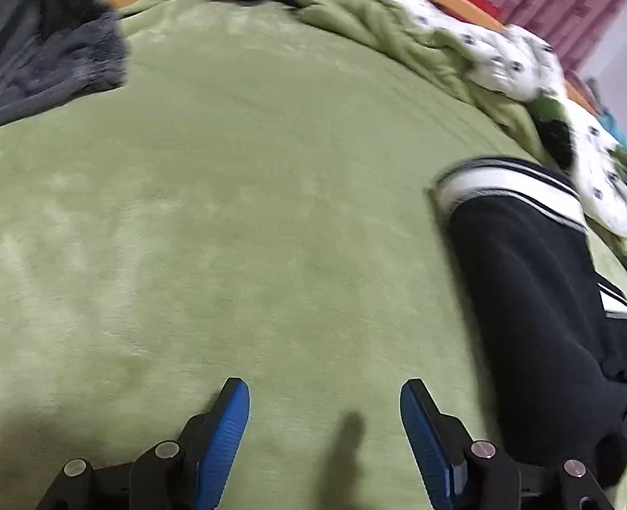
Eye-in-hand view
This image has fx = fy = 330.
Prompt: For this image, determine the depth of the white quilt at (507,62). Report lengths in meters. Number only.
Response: 0.560

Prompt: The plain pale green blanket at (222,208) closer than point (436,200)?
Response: Yes

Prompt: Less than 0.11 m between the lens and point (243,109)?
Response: No

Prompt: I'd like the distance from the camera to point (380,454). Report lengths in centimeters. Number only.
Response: 12.2

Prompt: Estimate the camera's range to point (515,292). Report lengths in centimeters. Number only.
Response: 18.1

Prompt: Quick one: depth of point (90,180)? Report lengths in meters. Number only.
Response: 0.158

